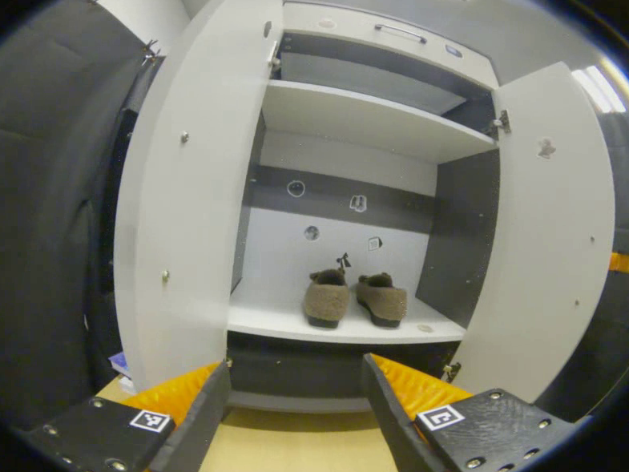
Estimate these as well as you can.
Is point x=362, y=85 located more distant from the camera compared to point x=385, y=241? (Y/N) N
Tell me which of point x=331, y=165 and point x=294, y=72 is more distant from the lens. point x=331, y=165
Answer this for the image: point x=430, y=184 closer to the camera than point x=194, y=401? (Y/N) N
I'd like the distance from the camera to point x=349, y=210. In cm, please. Roughly is fine. Just the number. 61
What distance separates point x=331, y=165 from point x=294, y=72 (cm)? Roughly is fine. Just the number. 27
how far between point x=194, y=401 and point x=362, y=85
In cm, please. Roughly is fine. Just the number. 63
